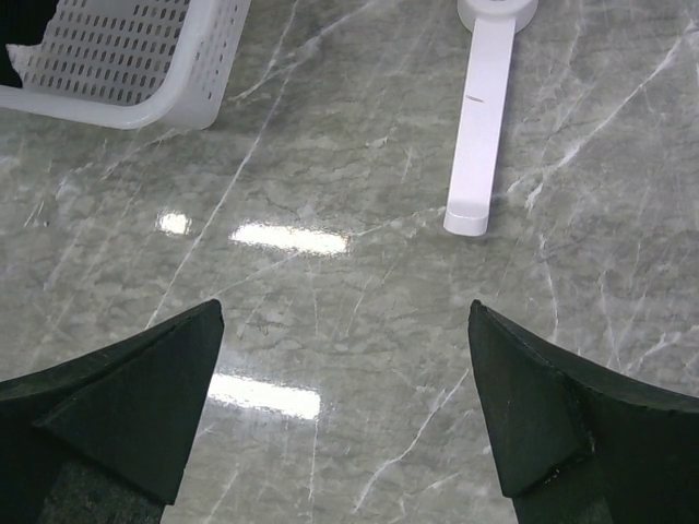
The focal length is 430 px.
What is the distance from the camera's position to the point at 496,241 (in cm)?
31.2

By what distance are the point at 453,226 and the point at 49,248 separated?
13.82 inches

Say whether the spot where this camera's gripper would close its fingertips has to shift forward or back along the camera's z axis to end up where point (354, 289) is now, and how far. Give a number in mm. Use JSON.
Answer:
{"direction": "forward", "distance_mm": 177}

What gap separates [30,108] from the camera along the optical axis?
0.881 feet

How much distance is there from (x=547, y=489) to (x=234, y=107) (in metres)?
0.356

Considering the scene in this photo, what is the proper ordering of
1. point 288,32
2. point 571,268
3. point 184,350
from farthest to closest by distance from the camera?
point 288,32 > point 571,268 > point 184,350

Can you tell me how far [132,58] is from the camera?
0.382 m

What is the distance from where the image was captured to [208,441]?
334 mm

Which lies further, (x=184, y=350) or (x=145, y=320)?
(x=145, y=320)

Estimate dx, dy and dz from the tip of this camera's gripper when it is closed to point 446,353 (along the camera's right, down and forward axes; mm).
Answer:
(69, 49, 161)

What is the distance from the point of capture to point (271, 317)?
0.336 meters

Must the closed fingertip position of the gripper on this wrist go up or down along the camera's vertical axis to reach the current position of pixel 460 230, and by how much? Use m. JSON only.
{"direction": "up", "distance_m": 0.038}

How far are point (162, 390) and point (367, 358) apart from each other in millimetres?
224

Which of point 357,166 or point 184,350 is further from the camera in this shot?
point 357,166

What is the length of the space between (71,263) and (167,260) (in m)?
0.094

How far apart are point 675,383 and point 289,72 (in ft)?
1.199

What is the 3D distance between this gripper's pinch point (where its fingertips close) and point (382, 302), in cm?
17.5

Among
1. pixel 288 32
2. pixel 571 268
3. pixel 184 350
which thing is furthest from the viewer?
pixel 288 32

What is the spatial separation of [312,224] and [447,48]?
0.173 m

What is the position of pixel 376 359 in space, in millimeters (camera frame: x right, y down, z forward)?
(13, 74, 318)

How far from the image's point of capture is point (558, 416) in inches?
3.19

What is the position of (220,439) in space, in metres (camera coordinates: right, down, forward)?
(-0.107, 0.140, 0.333)

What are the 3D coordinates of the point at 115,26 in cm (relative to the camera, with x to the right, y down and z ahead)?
(-22.0, -21.1, 38.5)

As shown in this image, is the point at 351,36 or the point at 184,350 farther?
the point at 351,36

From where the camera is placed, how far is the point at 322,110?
13.64 inches

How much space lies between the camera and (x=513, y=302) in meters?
0.306

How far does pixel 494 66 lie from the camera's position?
0.306m
